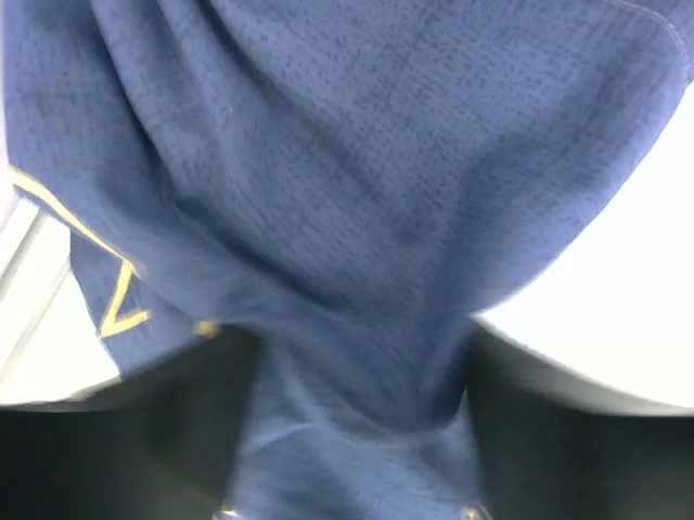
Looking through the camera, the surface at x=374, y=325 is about 4.9 in away.
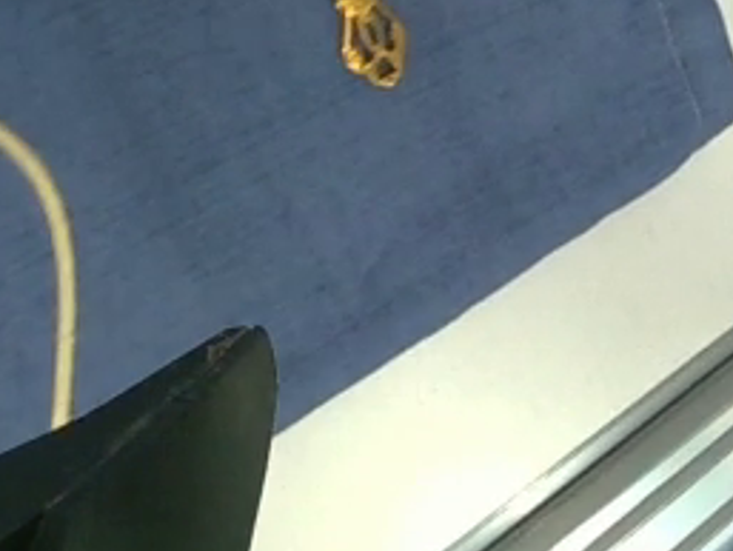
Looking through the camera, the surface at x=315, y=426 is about 13.8 in away.
